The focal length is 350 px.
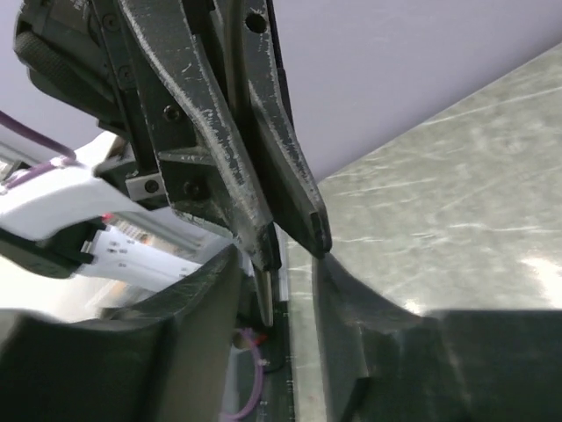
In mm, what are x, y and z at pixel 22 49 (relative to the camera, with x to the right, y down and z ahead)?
(-140, -84, 181)

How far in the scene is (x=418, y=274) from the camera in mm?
506

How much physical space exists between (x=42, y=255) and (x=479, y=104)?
67.5 centimetres

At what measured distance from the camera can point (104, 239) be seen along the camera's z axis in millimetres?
435

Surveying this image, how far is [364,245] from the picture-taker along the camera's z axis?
0.592 meters

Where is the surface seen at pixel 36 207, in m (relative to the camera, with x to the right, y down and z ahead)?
(-0.239, -0.002, 0.325)

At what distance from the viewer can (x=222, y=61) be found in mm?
109

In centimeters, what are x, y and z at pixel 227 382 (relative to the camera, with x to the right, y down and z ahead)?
(-11.0, 31.9, 63.2)

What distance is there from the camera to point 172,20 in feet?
0.357

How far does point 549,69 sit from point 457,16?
16.6 centimetres

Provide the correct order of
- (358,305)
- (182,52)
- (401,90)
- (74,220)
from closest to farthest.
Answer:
(358,305) < (182,52) < (74,220) < (401,90)

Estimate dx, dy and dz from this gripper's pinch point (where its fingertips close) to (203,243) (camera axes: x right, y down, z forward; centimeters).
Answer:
(-21.9, 7.2, 77.0)

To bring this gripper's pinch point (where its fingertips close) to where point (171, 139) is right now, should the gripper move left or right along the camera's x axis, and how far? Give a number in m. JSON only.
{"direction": "left", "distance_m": 0.040}

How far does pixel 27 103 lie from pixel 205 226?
0.579 meters

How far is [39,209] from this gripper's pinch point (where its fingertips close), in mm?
295

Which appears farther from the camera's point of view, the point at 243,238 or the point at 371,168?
the point at 371,168

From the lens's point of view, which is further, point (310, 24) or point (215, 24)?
point (310, 24)

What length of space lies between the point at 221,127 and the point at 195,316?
0.049 m

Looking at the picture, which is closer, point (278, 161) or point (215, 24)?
point (278, 161)

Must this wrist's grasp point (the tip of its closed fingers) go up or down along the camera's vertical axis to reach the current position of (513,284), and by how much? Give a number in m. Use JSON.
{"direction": "down", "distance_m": 0.075}

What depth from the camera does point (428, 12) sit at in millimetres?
531

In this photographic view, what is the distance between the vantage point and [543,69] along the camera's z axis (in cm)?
53.9

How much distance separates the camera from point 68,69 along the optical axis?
190mm

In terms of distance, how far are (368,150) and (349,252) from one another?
227 millimetres

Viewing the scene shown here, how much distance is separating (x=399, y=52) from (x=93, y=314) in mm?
953

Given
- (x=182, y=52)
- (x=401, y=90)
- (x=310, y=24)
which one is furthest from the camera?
(x=401, y=90)

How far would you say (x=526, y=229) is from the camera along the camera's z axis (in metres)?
0.443
